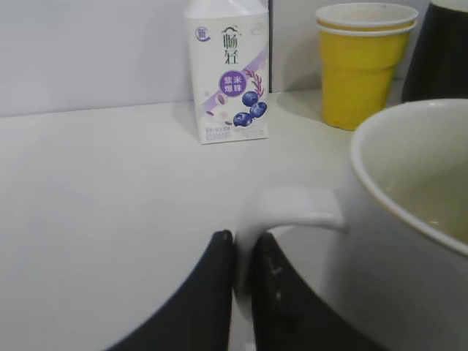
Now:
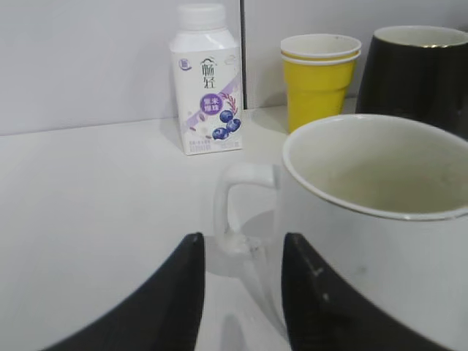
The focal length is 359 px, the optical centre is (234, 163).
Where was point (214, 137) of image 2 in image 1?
[235, 124]
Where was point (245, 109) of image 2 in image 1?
[270, 92]
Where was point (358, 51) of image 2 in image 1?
[413, 21]
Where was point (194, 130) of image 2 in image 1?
[212, 115]
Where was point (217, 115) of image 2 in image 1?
[239, 98]
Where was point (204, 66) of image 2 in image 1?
[225, 36]
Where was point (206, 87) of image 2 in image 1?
[227, 62]
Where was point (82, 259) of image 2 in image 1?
[70, 270]
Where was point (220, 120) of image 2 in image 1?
[243, 103]
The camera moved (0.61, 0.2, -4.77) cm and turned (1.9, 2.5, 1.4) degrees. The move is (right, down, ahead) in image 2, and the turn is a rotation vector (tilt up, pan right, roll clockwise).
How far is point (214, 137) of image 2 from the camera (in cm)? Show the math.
Same point in image 1: (235, 124)
Lens distortion: small
Corrected for the turn = (235, 124) rotated by (-1.9, -2.5, -1.4) degrees = (219, 136)
Shift in x = 219 - 214 = 5 px, too small to triangulate
Depth by eye ~ 31.9 cm
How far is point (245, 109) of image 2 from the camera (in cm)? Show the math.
Same point in image 1: (270, 92)
Lens distortion: small
Corrected for the turn = (270, 92) rotated by (-1.9, -2.5, -1.4) degrees = (252, 104)
Shift in x = 252 - 245 = 7 px, too small to triangulate
Depth by eye ~ 41.6 cm
